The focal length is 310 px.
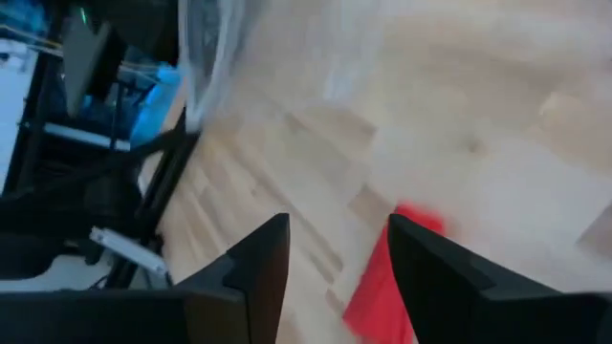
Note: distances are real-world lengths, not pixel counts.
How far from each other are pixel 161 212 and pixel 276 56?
1.297ft

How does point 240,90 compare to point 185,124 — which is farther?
point 185,124

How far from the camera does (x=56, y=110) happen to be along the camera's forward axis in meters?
2.67

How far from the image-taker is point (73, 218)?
1.766 ft

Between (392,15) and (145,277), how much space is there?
64.9cm

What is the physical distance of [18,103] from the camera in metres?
2.32

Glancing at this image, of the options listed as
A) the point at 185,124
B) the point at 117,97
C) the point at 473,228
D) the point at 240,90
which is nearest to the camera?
the point at 473,228

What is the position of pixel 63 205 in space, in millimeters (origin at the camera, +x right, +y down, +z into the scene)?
(-433, 56, 532)

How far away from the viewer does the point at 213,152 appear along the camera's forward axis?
0.54 metres

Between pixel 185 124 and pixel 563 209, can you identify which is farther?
pixel 185 124

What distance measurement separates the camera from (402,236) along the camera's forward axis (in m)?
0.09

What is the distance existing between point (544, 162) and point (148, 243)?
65.1 cm

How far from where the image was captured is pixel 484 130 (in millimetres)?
251

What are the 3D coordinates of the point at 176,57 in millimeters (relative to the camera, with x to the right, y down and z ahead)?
(-214, -183, 484)

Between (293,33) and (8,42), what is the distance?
10.246ft

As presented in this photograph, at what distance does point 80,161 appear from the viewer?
8.674ft

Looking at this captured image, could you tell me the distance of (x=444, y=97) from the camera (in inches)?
11.01
